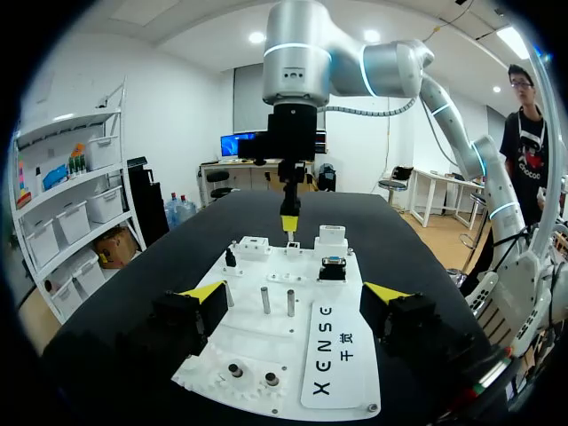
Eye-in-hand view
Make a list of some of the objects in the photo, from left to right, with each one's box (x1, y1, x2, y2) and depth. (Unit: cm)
1. white assembly board: [172, 237, 381, 422], 16.8 cm
2. white desk: [200, 160, 314, 206], 240.7 cm
3. black stool: [206, 170, 233, 200], 213.6 cm
4. computer monitor: [221, 132, 256, 157], 287.6 cm
5. metal peg: [228, 364, 243, 378], 10.3 cm
6. metal peg: [287, 289, 295, 317], 19.0 cm
7. black stool: [378, 166, 414, 206], 197.0 cm
8. white desk: [409, 169, 483, 230], 247.1 cm

